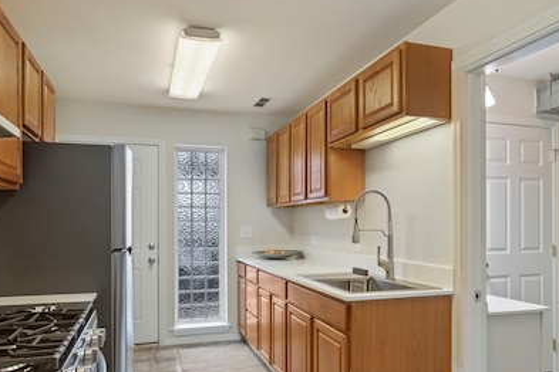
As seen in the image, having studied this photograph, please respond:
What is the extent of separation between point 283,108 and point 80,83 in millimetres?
1983

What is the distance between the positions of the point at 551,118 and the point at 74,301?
3.79 m

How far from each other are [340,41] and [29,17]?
191cm

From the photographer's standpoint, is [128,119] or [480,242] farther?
[128,119]

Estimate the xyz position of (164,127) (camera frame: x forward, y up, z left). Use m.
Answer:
(4.40, 0.60, 1.21)

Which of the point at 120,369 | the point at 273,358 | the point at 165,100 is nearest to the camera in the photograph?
the point at 120,369

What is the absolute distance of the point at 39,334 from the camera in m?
1.34

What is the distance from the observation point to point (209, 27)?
2649 mm

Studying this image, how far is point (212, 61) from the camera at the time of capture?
122 inches

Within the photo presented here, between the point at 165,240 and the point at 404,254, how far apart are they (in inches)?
102

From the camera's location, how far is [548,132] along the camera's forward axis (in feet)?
11.6

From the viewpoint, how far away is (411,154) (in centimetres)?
263

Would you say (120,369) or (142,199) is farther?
(142,199)

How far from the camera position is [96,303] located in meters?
2.11

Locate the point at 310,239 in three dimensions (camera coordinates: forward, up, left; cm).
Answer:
(426, -57, -32)

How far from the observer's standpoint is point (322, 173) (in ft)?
10.6

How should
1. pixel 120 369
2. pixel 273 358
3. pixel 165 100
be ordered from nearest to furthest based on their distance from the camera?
pixel 120 369 → pixel 273 358 → pixel 165 100

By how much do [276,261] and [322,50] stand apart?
1.99 m

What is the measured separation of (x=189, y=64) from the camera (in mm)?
3080

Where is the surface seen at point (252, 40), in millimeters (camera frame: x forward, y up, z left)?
(2831, 947, 180)

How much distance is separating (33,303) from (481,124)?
2.40 metres

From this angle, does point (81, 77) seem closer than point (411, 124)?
No

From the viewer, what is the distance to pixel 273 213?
184 inches
